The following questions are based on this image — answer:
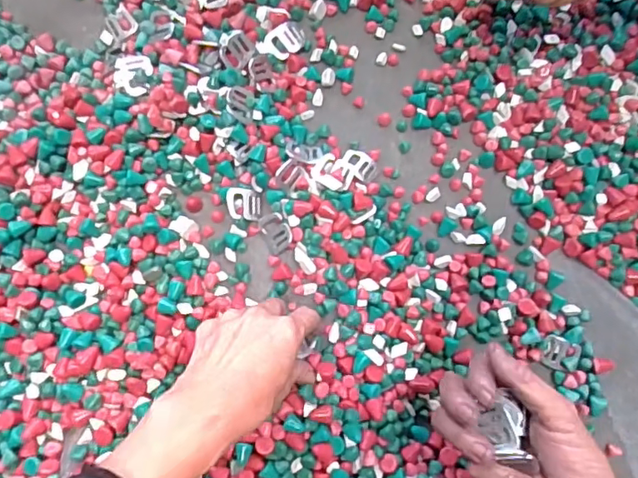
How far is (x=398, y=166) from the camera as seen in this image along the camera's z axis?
0.488 meters

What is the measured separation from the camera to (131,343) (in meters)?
0.439

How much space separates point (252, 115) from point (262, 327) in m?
0.200

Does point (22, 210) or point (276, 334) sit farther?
point (22, 210)

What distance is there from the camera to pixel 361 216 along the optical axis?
47.1 cm

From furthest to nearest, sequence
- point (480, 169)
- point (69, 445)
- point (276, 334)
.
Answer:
1. point (480, 169)
2. point (69, 445)
3. point (276, 334)

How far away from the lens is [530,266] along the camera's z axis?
470 millimetres

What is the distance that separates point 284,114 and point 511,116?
19.9cm

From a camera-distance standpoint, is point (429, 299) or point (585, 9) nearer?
point (429, 299)

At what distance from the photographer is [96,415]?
16.59 inches

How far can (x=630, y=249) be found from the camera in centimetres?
45.2

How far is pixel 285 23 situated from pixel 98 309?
29.3 centimetres

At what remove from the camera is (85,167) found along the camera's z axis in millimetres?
461

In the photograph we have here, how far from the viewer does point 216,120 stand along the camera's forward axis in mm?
477

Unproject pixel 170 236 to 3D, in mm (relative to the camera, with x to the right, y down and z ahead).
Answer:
(-121, -2, 459)

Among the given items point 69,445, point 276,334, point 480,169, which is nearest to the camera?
point 276,334

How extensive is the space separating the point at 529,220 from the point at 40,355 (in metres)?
0.410

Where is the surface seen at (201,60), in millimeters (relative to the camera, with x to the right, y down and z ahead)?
(-101, -153, 481)

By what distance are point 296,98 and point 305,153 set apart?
0.051 metres

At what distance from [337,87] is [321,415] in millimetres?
282

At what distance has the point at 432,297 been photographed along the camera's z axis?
462 mm

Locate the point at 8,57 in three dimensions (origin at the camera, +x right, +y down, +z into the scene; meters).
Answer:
(-0.272, -0.159, 0.493)
